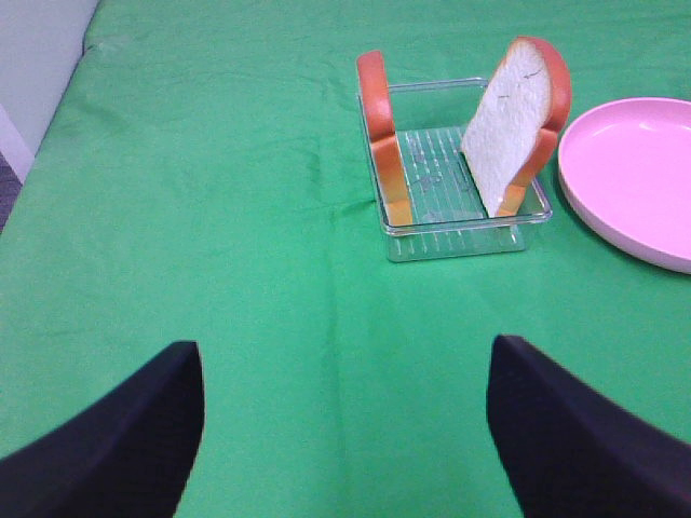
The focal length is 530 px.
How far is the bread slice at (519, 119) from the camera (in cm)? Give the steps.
Actual size: about 13.5 cm
Endpoints: (481, 197), (555, 49)
Size in pixels = sqrt((555 - 481)^2 + (197 - 49)^2) = 165 px
Depth = focal length * actual size / size in pixels = 530 * 13.5 / 165 = 43.4 cm
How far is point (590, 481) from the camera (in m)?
0.077
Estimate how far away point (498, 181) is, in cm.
45.2
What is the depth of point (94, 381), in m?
0.383
